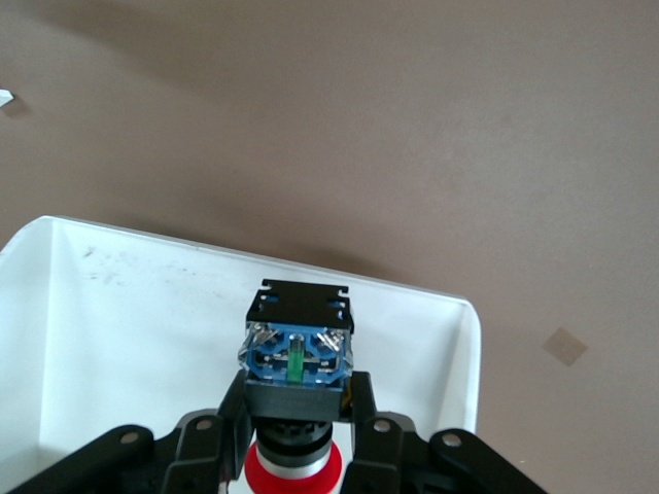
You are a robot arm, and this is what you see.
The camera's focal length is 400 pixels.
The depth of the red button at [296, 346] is 133 millimetres.
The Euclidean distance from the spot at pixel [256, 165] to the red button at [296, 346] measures 259 millimetres.
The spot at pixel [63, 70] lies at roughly 375 millimetres from the camera.
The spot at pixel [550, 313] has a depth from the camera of 341 millimetres.
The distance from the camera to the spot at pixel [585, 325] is 338 millimetres.
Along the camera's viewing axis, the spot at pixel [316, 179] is 355 millimetres out.
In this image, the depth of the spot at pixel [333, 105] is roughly 344 millimetres.
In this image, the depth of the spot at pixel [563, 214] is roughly 328 millimetres.
